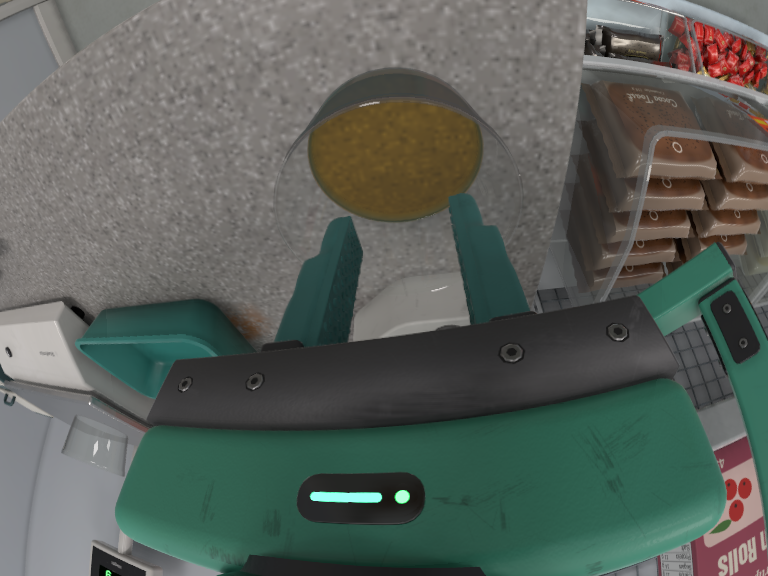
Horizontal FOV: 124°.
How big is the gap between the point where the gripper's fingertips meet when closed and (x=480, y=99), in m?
0.09

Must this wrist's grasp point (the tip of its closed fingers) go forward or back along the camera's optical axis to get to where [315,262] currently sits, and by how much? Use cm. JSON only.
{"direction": "back", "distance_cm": 2.7}

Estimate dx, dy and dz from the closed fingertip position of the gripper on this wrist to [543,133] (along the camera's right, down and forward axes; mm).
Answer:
(86, -65, 32)

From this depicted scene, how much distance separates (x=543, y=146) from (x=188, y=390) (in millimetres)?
215

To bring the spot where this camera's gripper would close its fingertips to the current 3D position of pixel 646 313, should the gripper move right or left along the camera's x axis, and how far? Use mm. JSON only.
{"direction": "right", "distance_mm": 42}

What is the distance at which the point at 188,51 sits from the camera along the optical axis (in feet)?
0.45

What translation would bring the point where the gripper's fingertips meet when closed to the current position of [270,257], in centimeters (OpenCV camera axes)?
(-9.7, 0.3, 11.7)

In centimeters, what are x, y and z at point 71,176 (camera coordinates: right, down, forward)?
(-24.0, -8.6, 18.8)

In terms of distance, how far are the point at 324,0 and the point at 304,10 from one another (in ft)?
0.04

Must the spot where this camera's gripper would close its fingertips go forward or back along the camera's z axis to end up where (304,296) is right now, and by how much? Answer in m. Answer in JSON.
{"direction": "back", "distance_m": 0.041}

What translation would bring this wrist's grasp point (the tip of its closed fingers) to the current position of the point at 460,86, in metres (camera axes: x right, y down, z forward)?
(0.032, -0.079, 0.013)

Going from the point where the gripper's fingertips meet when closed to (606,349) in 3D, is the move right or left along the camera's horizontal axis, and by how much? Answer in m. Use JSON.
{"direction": "right", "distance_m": 0.030}

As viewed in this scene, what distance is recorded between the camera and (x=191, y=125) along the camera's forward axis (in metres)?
0.17

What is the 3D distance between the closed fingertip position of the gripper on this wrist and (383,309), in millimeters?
143

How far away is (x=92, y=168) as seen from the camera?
0.610 ft

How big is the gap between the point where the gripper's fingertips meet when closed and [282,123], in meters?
0.10

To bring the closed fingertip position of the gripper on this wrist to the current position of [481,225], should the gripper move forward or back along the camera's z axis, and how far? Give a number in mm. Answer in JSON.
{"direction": "back", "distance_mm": 35}

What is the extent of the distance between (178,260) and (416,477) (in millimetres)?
291

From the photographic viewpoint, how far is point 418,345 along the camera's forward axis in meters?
0.07

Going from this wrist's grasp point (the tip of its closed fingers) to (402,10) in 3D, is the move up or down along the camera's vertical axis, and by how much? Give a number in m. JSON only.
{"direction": "up", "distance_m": 0.104}
